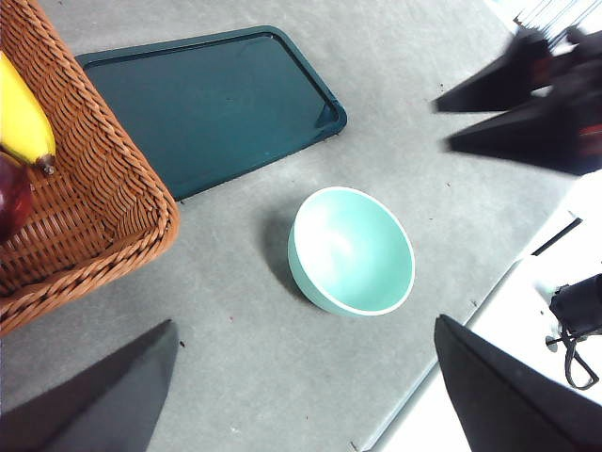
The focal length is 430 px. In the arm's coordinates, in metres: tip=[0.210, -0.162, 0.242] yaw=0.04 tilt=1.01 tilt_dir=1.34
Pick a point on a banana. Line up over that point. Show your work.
Banana: pixel (25, 132)
Spot straight below the gripper: (185, 441)
Offset right in the image ~ -0.144 m
Offset up in the image ~ 0.172 m
Image right, in the arm's axes = (cos(yaw), sin(yaw)) = (cos(0.04), sin(0.04)) = (0.999, 0.040)
Image up, in the arm's axes = (-sin(yaw), cos(yaw)) = (-0.040, 0.999)
Move = offset right * image right + offset up * image up = -0.144 * (0.999, 0.040) + 0.172 * (-0.040, 0.999) = (-0.151, 0.166) m
New position = tip + move = (0.210, -0.162) + (-0.151, 0.166) = (0.059, 0.004) m
Length of the move = sqrt((-0.151)**2 + 0.166**2) = 0.224 m
Lined up before the move (within 0.02 m)? 0.224 >= 0.02, so no
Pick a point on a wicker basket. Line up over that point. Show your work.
Wicker basket: pixel (105, 217)
Spot straight below the gripper: (185, 441)
Offset right in the image ~ -0.086 m
Offset up in the image ~ 0.146 m
Image right, in the arm's axes = (cos(yaw), sin(yaw)) = (cos(0.04), sin(0.04)) = (0.999, 0.040)
Image up, in the arm's axes = (-sin(yaw), cos(yaw)) = (-0.040, 0.999)
Move = offset right * image right + offset up * image up = -0.086 * (0.999, 0.040) + 0.146 * (-0.040, 0.999) = (-0.092, 0.142) m
New position = tip + move = (0.210, -0.162) + (-0.092, 0.142) = (0.118, -0.020) m
Length of the move = sqrt((-0.092)**2 + 0.142**2) = 0.169 m
Lined up before the move (within 0.02 m)? 0.169 >= 0.02, so no
